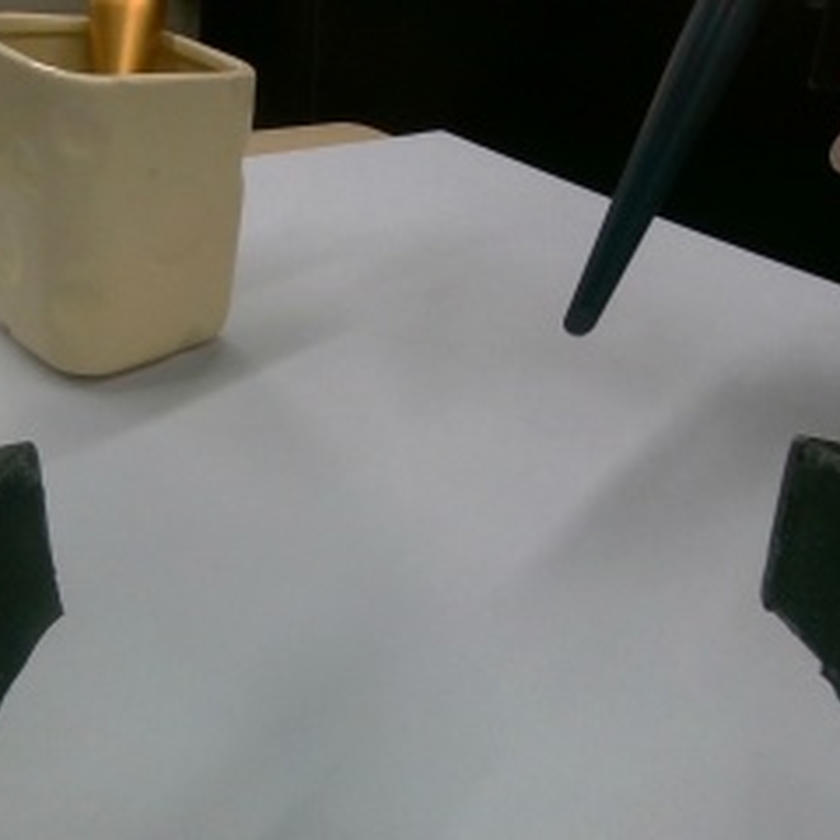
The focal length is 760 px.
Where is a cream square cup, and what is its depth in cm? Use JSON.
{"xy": [99, 155], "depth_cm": 23.0}
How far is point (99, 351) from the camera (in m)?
0.271
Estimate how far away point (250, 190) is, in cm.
47.6
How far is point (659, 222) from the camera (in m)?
0.576
